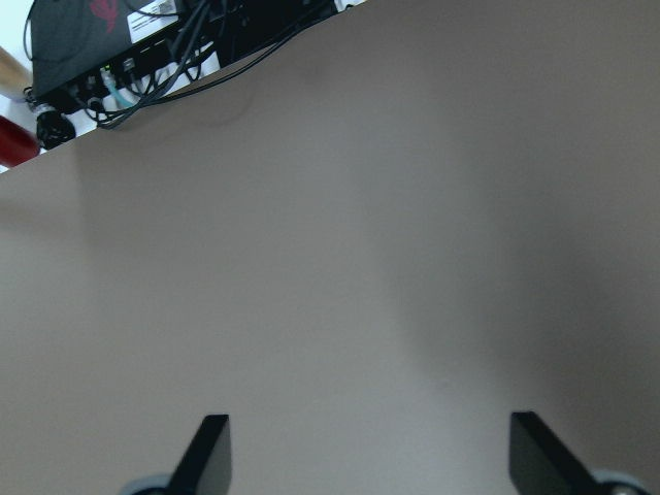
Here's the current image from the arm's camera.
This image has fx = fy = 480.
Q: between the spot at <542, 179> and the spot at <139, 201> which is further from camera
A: The spot at <139, 201>
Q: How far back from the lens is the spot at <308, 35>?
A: About 22.4 inches
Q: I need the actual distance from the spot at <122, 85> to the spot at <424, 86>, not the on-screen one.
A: About 15.2 inches
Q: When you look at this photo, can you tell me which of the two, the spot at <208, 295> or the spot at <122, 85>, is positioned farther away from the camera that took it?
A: The spot at <122, 85>
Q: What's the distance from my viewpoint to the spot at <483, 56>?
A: About 20.2 inches
